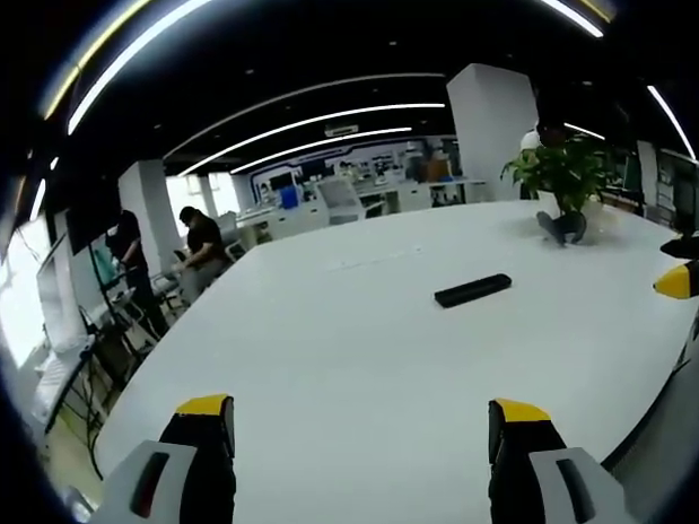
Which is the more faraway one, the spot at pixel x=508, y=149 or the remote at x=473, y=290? spot at pixel x=508, y=149
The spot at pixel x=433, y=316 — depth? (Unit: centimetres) 34.2
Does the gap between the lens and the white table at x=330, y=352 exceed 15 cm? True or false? true
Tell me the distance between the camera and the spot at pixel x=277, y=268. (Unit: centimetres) 74.3
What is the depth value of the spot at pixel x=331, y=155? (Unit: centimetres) 491.4
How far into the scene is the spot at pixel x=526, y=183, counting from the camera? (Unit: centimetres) 61.3
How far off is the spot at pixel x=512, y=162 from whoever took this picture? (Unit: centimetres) 61.7
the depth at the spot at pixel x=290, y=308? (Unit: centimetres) 46.7
